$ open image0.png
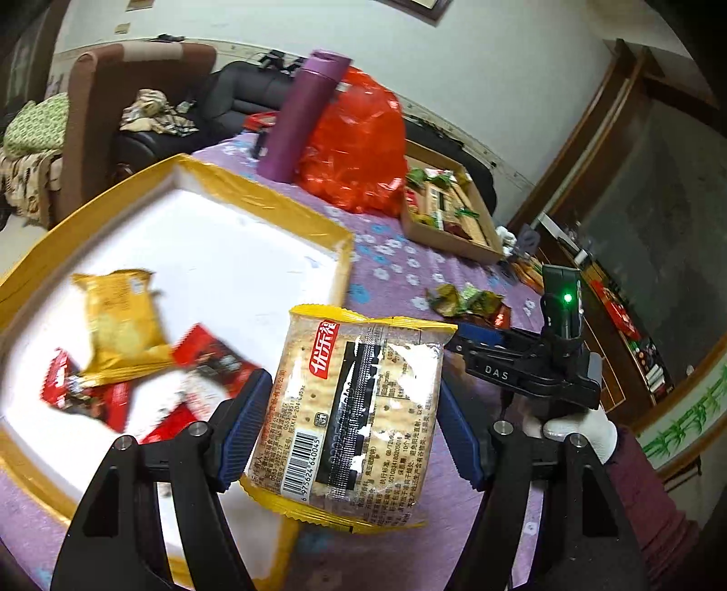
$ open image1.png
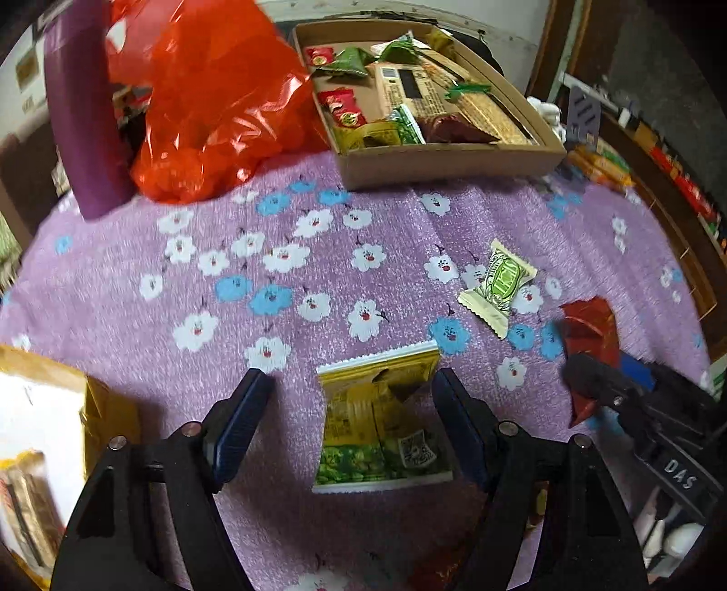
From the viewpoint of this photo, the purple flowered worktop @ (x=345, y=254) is 15.9 cm away.
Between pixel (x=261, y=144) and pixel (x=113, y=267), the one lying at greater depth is pixel (x=261, y=144).
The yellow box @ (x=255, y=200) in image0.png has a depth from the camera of 28.2 cm.
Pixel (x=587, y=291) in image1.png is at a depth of 15.3 cm.
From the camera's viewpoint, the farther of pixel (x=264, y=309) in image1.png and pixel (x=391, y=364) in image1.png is pixel (x=264, y=309) in image1.png.
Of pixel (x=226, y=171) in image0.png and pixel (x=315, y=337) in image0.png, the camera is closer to pixel (x=315, y=337) in image0.png.
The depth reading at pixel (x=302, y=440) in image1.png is 10.9 cm.
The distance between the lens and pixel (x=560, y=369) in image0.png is 16.8 cm.
